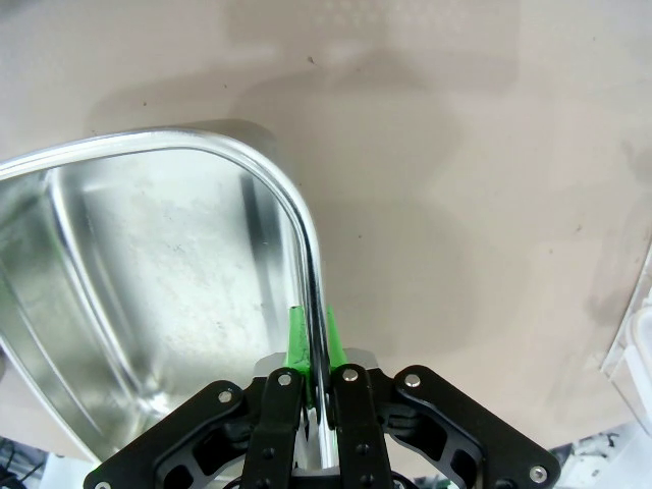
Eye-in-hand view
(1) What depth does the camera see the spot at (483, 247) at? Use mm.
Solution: Approximately 212 mm
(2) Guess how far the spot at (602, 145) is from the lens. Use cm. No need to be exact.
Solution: Approximately 18 cm
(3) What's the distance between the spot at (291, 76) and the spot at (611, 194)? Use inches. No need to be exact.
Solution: Approximately 9 in
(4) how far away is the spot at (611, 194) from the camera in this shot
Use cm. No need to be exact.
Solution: Approximately 19 cm
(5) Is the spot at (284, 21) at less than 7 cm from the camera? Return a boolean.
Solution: False
